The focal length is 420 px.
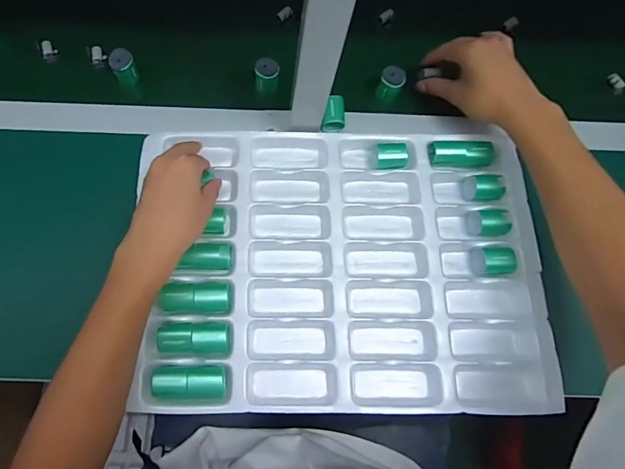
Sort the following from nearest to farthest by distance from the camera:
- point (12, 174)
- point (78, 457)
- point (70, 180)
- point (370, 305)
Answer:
point (78, 457), point (370, 305), point (12, 174), point (70, 180)

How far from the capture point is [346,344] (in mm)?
455

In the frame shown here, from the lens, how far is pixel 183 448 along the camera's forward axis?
0.531 m

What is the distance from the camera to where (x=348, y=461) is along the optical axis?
54.6 cm

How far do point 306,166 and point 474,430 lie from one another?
96.0 cm

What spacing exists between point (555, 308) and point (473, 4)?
771mm

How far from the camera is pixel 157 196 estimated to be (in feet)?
1.252

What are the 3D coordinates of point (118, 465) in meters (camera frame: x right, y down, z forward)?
(-0.247, 0.292, 0.511)

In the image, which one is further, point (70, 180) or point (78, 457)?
point (70, 180)

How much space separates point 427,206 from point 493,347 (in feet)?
0.570

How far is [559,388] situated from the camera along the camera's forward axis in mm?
466

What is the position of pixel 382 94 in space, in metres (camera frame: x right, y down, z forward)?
(0.088, -0.184, 0.567)

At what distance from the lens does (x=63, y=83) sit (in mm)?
520

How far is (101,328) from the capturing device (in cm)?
34.4

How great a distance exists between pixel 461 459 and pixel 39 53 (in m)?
1.307

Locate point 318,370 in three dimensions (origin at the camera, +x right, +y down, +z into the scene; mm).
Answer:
(4, 150, 470)

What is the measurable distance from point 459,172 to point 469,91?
0.092 metres

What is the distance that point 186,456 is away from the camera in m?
0.519

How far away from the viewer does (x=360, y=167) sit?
53.2cm

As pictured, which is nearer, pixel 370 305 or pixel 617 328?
pixel 617 328

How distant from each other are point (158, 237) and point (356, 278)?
0.220 m

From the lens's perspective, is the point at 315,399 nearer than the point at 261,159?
Yes

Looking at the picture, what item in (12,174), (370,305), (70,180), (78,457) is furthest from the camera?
(70,180)
